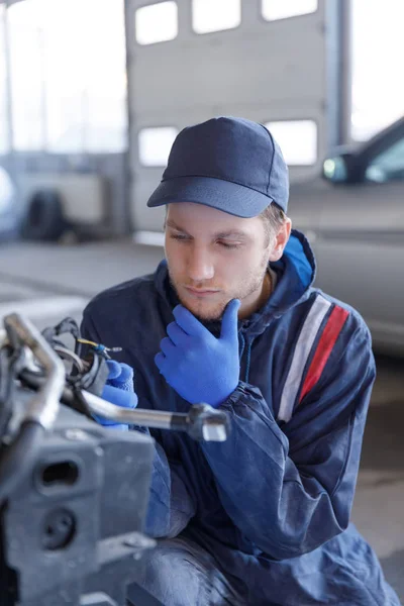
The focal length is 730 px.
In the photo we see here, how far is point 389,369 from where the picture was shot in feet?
11.9

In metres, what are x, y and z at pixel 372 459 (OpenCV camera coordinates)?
(0.62, 0.57, 2.66)

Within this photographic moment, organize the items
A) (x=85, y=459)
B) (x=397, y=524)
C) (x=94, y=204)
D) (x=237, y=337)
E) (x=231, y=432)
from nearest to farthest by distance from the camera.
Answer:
1. (x=85, y=459)
2. (x=231, y=432)
3. (x=237, y=337)
4. (x=397, y=524)
5. (x=94, y=204)

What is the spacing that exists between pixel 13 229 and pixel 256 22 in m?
3.98

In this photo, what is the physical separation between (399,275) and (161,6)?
5.62m

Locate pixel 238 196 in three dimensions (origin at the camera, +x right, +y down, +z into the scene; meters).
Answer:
(0.06, -0.18, 1.21)

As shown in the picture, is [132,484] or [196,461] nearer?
[132,484]

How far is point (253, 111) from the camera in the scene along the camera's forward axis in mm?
6844

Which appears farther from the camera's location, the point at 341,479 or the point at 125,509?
the point at 341,479

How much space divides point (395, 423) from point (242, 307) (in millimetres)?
1781

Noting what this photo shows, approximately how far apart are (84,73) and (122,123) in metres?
0.87

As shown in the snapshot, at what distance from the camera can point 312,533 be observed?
1.23 m

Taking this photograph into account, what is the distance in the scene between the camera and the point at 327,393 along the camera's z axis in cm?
131

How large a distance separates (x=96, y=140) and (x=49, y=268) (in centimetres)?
290

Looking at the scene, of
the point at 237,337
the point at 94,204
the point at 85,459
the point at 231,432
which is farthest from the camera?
the point at 94,204

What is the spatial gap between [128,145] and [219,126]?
23.9 feet

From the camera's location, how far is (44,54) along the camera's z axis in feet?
30.2

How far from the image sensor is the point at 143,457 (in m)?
0.57

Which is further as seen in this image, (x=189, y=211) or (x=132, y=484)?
(x=189, y=211)

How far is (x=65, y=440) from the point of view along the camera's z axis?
0.52 meters

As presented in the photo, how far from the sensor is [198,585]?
1259 mm

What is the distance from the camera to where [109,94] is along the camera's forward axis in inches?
336

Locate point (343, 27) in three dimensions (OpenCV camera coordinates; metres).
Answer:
(1.20, -2.33, 6.17)
